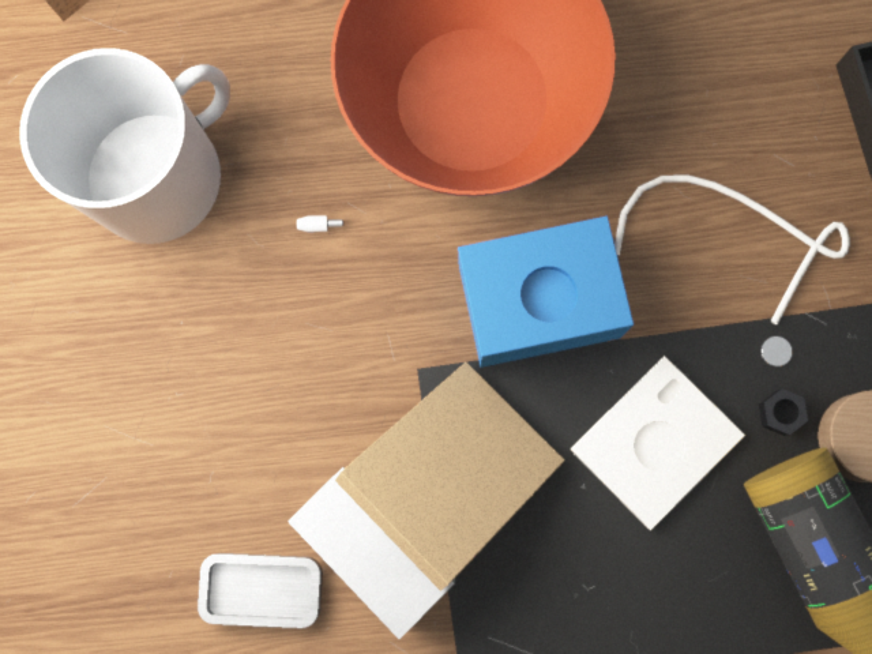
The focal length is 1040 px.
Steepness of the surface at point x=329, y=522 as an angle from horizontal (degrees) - 0°
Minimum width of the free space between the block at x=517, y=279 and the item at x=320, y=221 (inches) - 3.2 inches
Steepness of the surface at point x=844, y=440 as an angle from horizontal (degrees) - 0°
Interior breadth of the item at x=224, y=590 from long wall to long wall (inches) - 1.3 inches
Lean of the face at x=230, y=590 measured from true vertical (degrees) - 90°
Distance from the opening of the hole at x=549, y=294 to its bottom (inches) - 0.4 inches
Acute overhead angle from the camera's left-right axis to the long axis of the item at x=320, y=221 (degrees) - 1°
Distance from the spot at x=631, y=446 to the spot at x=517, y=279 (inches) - 5.2 inches
